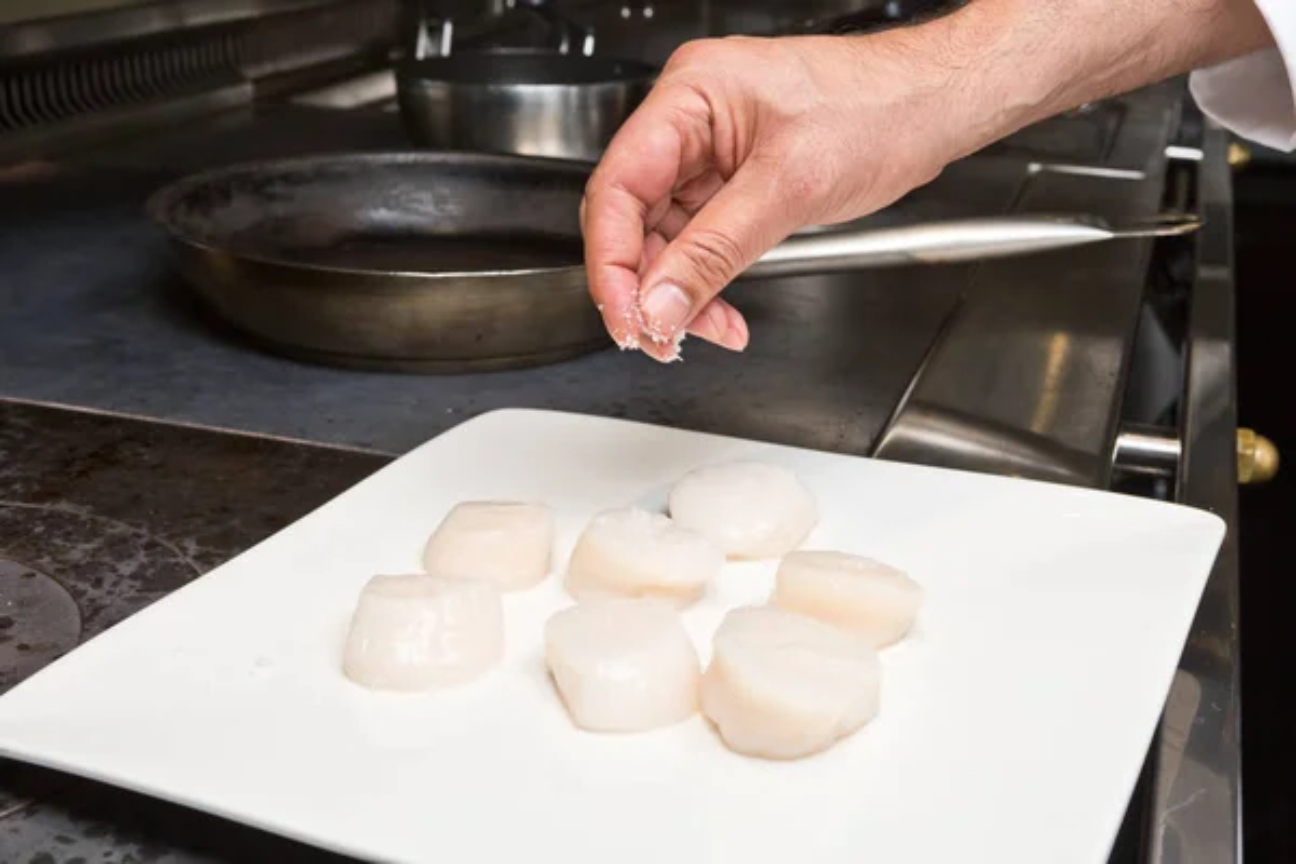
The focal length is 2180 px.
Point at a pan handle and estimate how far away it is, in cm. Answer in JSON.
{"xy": [949, 240], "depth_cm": 85.2}
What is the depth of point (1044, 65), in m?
0.81
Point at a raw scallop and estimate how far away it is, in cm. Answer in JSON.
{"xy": [787, 683], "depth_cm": 63.9}
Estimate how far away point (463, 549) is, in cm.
71.7
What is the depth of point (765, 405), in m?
0.89
